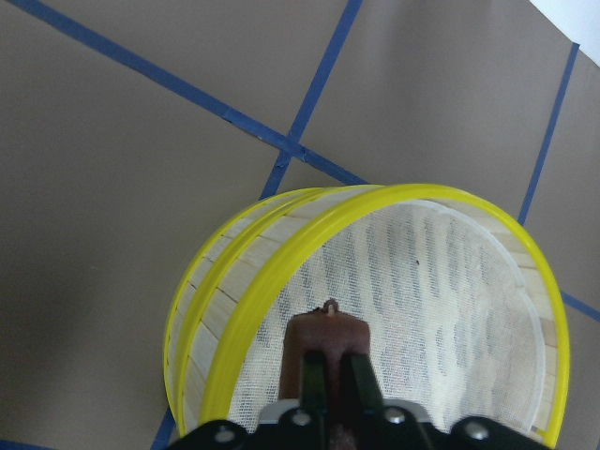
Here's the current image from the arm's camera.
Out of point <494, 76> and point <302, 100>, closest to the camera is point <302, 100>.
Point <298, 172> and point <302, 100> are 0.052 meters apart.
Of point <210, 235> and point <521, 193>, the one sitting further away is point <521, 193>.
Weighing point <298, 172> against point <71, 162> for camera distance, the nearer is point <71, 162>.
